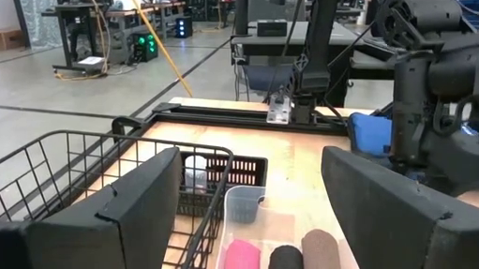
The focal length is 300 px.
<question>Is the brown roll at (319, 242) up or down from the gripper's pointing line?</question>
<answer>down</answer>
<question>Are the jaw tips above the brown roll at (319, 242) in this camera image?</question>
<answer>yes</answer>
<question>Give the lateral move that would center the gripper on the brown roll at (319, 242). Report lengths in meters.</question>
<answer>0.093 m to the right</answer>
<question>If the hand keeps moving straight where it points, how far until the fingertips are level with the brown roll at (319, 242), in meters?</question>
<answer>approximately 0.164 m</answer>
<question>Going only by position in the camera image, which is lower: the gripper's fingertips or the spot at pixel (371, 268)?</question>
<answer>the spot at pixel (371, 268)</answer>
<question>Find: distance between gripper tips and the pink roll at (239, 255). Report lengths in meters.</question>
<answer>approximately 0.258 m</answer>
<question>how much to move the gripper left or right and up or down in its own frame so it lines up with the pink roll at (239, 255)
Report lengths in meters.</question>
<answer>0.005 m to the right, 0.208 m down</answer>
